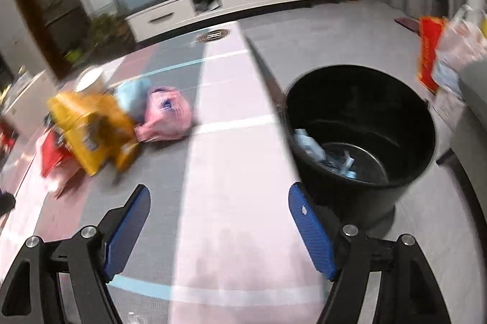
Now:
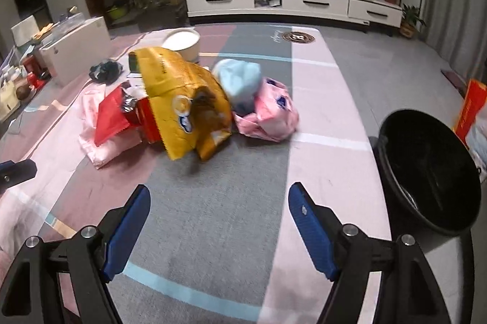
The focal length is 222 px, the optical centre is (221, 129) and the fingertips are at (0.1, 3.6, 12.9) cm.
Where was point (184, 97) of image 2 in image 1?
[82, 125]
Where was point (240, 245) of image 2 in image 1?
[150, 234]
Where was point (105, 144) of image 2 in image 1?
[56, 177]
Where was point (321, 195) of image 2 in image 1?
[218, 178]
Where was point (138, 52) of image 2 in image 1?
[51, 100]
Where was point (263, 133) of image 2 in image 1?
[161, 135]
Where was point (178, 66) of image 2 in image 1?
[76, 102]
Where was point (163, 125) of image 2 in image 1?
[79, 150]
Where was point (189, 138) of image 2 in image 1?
[95, 155]
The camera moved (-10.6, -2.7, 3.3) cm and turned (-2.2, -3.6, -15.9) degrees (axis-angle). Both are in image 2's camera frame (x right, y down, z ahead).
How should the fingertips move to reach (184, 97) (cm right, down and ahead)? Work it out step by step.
Match in image 1: (82, 125)
Lens distortion: too large to triangulate
Estimated depth ~ 19.4 cm
Right of the camera = (x - centre x) * depth / focal length = (184 - 221) * 19.4 / 222 = -3.2 cm
Down from the camera = (y - centre y) * depth / focal length = (97 - 129) * 19.4 / 222 = -2.8 cm
Offset = (right, down, depth) - fingertips = (-3.2, -2.8, 19.4) - (0.1, 3.6, 12.9) = (-3.3, -6.4, 6.5) cm
Would the fingertips close on that exact spot? no
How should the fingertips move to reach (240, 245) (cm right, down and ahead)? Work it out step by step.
Match in image 1: (150, 234)
Lens distortion: too large to triangulate
Estimated depth ~ 18.2 cm
Right of the camera ~ 1.7 cm
Down from the camera ~ 10.6 cm
Offset = (right, down, depth) - fingertips = (1.7, 10.6, 18.2) - (0.1, 3.6, 12.9) = (1.6, 7.0, 5.3) cm
Would the fingertips close on that exact spot? no
